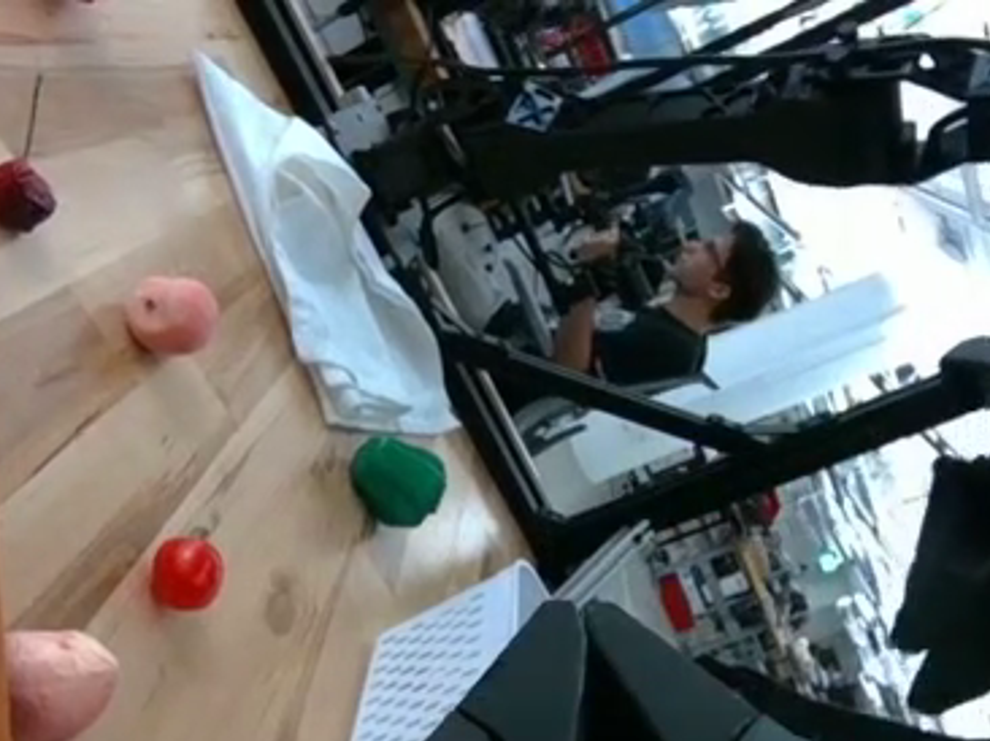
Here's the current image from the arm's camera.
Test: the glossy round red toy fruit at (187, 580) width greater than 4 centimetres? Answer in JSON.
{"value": false}
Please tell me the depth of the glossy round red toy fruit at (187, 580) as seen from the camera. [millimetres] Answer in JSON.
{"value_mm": 302}
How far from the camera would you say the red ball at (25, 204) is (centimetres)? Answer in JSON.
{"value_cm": 29.1}
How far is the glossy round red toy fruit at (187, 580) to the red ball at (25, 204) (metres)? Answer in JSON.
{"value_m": 0.137}
